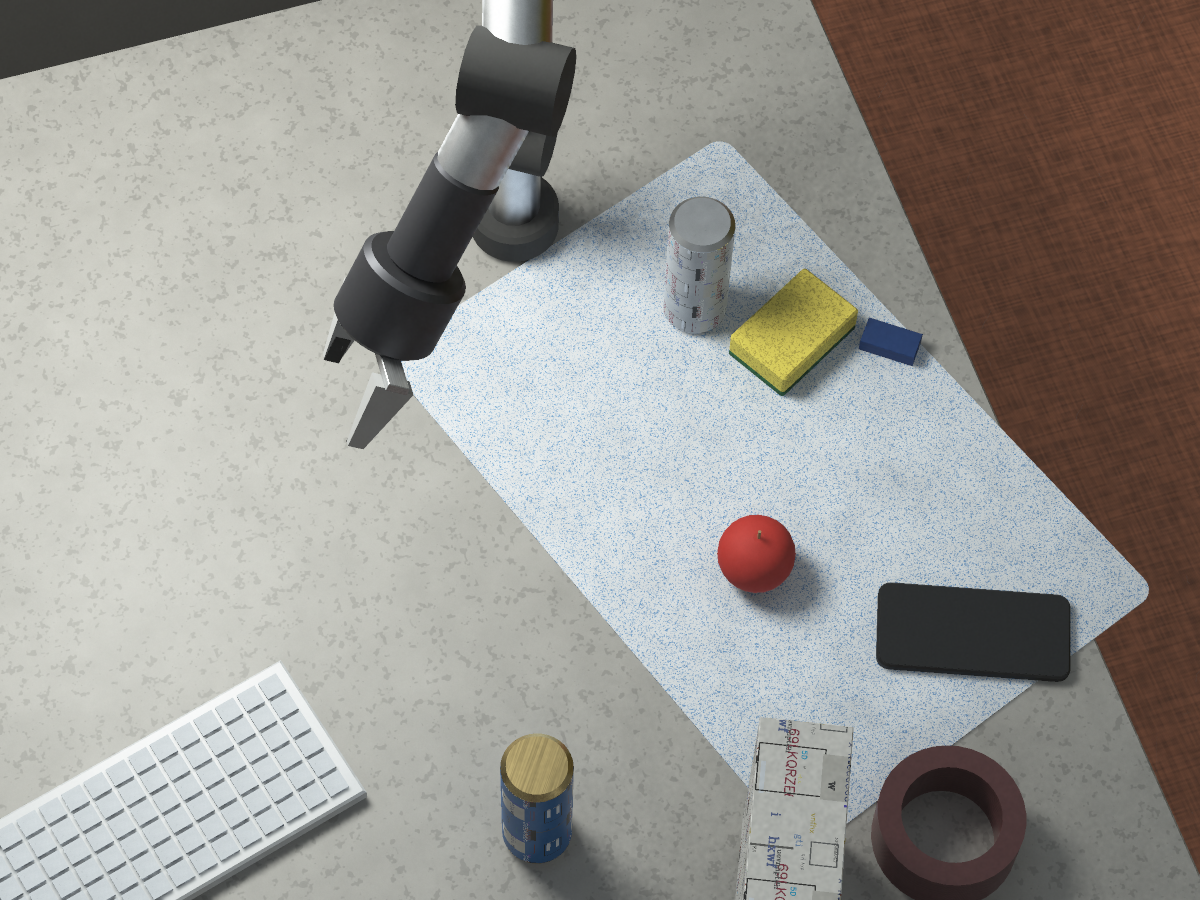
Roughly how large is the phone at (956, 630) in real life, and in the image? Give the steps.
True size ≈ 15.1 cm
Edges: (877, 624), (1070, 639)
Apparent size = sqrt((1070 - 877)^2 + (639 - 624)^2) = 194 px
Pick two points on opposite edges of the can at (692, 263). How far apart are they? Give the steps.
True size ≈ 5.2 cm
Edges: (666, 261), (730, 268)
Apparent size = sqrt((730 - 666)^2 + (268 - 261)^2) = 64 px
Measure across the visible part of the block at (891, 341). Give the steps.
True size ≈ 4.6 cm
Edges: (863, 333), (917, 350)
Apparent size = sqrt((917 - 863)^2 + (350 - 333)^2) = 57 px
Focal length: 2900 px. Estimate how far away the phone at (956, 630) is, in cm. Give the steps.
Depth = focal length * true size / apparent size = 2900 * 15.1 / 194 = 225.7 cm
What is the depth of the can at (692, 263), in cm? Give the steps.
Depth = focal length * true size / apparent size = 2900 * 5.2 / 64 = 235.6 cm
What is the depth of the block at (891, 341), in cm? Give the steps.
Depth = focal length * true size / apparent size = 2900 * 4.6 / 57 = 234.0 cm
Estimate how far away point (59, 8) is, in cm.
246.8
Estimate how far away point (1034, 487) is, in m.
2.351
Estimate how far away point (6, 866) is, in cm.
216.5
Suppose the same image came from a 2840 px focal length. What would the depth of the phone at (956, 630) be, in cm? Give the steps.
Depth = focal length * true size / apparent size = 2840 * 15.1 / 194 = 221.1 cm
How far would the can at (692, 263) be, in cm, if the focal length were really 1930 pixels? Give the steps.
Depth = focal length * true size / apparent size = 1930 * 5.2 / 64 = 156.8 cm
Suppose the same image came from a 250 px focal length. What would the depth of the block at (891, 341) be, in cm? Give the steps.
Depth = focal length * true size / apparent size = 250 * 4.6 / 57 = 20.2 cm
